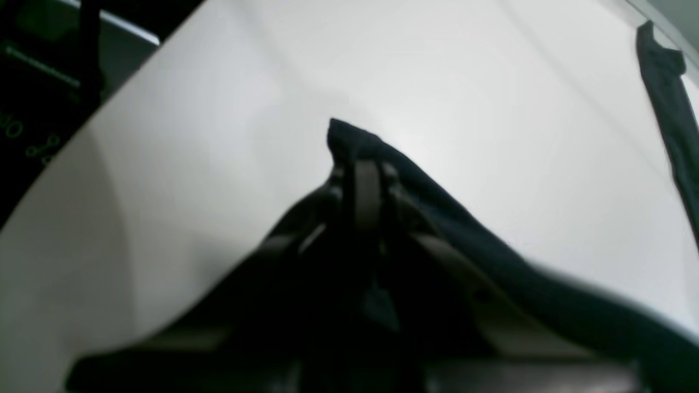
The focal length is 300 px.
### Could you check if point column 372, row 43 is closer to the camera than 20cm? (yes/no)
No

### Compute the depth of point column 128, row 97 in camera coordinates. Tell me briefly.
Looks like 20.6cm.

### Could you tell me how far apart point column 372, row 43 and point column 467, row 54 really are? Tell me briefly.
About 10.0cm apart.

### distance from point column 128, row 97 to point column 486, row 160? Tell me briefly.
Looks like 28.2cm.

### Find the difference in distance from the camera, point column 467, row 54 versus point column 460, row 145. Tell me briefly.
My estimate is 4.2cm.

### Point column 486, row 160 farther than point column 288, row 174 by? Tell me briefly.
Point column 486, row 160 is farther by 4.8cm.

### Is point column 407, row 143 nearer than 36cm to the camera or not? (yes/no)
Yes

